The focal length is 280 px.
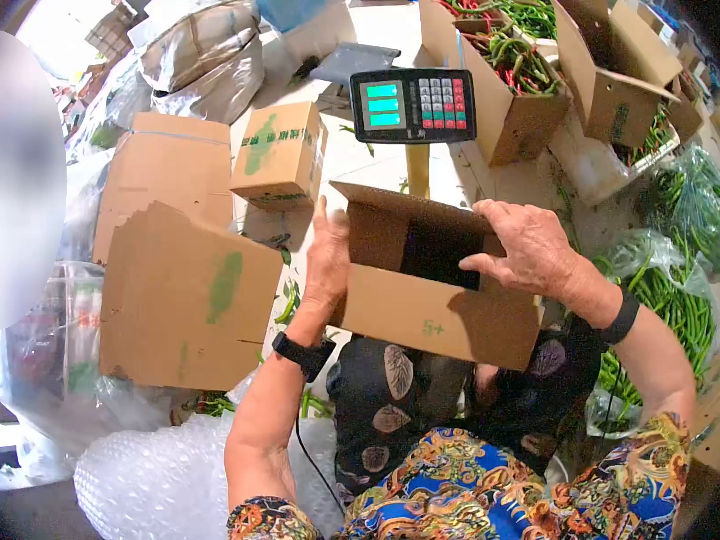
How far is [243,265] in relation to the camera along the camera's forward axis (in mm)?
724

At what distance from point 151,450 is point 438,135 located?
36.89 inches

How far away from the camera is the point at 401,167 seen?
2.653ft

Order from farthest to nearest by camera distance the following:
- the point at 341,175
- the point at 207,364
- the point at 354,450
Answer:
the point at 341,175 → the point at 207,364 → the point at 354,450

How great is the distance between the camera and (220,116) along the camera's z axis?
92.7 cm

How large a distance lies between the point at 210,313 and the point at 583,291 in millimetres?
787

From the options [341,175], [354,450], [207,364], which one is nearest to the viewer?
[354,450]

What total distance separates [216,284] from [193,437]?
1.368 feet

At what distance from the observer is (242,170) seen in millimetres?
711

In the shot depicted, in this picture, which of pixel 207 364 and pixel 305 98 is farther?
pixel 305 98

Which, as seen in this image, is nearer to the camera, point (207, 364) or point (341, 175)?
point (207, 364)

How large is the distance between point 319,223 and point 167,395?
699 millimetres

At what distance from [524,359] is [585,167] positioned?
0.774 metres

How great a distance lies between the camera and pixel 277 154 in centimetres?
69.2

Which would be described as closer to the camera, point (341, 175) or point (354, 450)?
point (354, 450)

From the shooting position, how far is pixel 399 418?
1.011 ft

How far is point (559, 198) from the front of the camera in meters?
0.675

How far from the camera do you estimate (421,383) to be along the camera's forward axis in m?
0.647

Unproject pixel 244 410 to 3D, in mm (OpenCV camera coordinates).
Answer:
(-131, 161, 268)

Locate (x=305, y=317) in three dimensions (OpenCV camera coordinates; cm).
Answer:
(-6.4, 5.6, 32.2)

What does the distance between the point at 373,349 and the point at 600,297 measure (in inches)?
10.52

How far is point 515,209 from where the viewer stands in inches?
9.84

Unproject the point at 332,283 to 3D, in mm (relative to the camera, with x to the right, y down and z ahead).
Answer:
(-32, 16, 326)
